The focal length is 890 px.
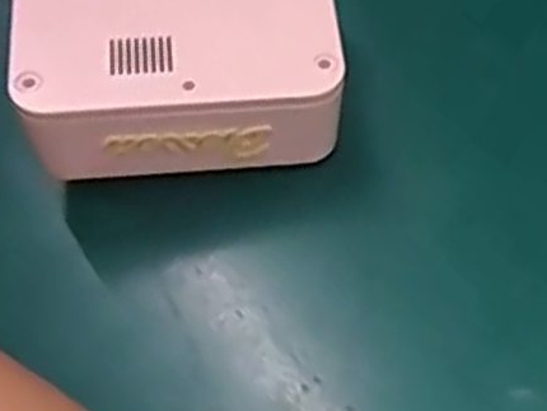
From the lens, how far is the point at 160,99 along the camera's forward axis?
337 mm

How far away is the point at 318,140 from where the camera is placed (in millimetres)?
375

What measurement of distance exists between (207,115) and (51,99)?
5.8 centimetres

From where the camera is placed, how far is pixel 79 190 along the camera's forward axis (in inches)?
15.21

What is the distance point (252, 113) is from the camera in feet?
1.138

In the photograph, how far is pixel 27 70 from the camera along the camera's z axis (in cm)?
34.9

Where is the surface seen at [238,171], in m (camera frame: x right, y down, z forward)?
(-0.015, -0.014, 0.378)

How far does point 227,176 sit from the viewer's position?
38.0cm

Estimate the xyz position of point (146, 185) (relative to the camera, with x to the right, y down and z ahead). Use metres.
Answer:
(-0.053, -0.008, 0.382)

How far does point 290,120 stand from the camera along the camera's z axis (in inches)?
14.08

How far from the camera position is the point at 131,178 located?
37.6cm

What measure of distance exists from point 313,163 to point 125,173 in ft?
0.257

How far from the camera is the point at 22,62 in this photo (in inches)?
13.96

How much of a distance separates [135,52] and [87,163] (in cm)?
4.8

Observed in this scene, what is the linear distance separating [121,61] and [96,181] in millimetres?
56

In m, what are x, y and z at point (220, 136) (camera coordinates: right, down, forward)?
(-0.021, -0.027, 0.356)
